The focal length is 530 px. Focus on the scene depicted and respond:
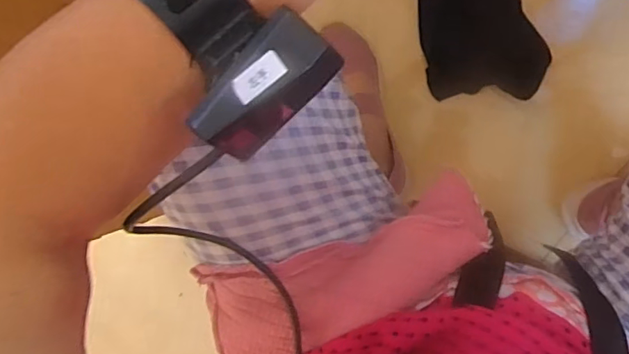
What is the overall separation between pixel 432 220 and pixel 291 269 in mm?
105

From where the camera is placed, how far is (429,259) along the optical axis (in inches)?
13.66

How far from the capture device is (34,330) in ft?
0.777

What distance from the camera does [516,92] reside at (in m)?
0.692

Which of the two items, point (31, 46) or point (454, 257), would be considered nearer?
point (31, 46)

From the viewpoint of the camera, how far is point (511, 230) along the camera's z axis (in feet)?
2.750

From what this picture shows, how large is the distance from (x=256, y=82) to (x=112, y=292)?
0.737 meters

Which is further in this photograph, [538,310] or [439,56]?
[439,56]

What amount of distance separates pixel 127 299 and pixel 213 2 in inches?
30.15

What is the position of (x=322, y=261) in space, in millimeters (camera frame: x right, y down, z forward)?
(7, 61, 379)

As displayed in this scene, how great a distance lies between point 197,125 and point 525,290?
0.251 m

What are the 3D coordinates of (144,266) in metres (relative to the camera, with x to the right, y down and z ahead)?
(-0.276, 0.149, 0.910)

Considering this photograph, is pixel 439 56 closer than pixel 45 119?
No

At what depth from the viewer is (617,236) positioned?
0.396 metres

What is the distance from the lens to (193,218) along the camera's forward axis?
0.355 m

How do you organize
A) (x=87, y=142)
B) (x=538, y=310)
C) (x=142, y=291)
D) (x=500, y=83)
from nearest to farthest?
(x=87, y=142) → (x=538, y=310) → (x=500, y=83) → (x=142, y=291)

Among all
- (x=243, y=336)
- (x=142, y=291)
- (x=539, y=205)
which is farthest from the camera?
(x=142, y=291)

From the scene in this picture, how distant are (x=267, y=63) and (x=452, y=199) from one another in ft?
0.711

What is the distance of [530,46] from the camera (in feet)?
2.189

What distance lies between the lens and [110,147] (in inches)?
9.83

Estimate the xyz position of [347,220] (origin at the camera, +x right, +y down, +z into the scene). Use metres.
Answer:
(0.026, 0.032, 0.392)

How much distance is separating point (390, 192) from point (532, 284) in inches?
5.44

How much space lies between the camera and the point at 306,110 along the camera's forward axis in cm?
35.4
